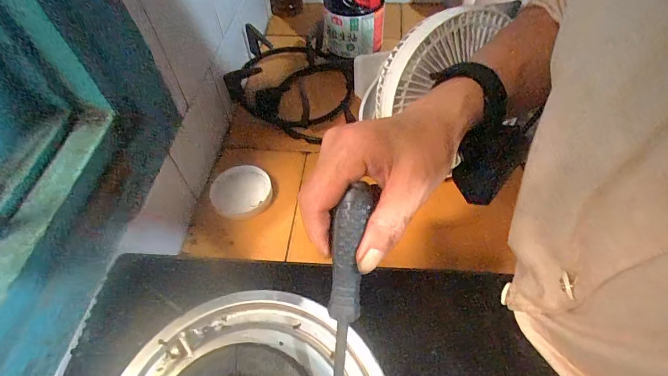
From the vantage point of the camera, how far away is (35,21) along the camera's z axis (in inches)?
10.45

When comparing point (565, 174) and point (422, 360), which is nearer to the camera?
point (565, 174)

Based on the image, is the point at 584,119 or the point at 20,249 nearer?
the point at 584,119

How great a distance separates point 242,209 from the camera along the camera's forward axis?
473mm

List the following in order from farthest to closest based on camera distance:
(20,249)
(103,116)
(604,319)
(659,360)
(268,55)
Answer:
(268,55) > (103,116) > (20,249) > (604,319) > (659,360)

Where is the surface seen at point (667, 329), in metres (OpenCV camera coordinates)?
(0.151, 0.064, 0.165)

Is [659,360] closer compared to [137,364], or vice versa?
[659,360]

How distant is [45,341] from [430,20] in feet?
1.453

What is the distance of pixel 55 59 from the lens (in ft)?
0.946

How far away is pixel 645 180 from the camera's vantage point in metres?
0.170

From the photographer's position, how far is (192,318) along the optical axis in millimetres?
293

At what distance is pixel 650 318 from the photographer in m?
0.171

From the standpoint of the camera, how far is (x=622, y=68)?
0.564 feet

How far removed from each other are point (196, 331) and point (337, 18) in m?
0.521

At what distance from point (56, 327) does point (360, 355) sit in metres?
0.227

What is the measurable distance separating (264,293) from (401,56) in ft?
0.909

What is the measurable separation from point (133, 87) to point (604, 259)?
1.284 ft

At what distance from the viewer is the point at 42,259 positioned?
26.2 cm

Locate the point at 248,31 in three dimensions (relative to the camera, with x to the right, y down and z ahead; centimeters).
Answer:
(-13.9, -25.3, 58.7)

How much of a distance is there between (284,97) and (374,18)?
21.1cm

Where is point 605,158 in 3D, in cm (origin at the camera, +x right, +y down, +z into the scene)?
(13.6, -1.5, 18.3)

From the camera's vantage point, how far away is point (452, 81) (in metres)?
0.261

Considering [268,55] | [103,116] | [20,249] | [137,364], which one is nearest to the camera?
[20,249]
